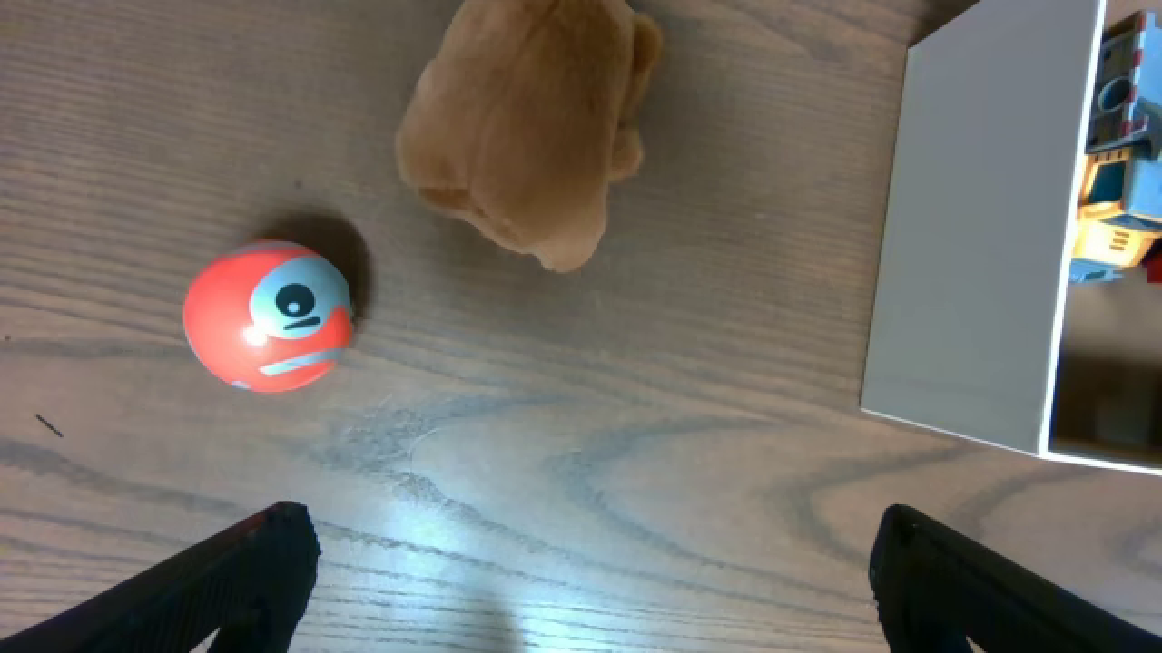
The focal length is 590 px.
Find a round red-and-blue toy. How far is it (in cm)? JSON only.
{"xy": [267, 298], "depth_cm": 20.6}
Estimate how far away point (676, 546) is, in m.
0.288
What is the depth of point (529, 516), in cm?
27.8
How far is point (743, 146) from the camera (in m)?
0.287
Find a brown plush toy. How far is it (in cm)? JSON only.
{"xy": [518, 138], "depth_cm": 20.0}
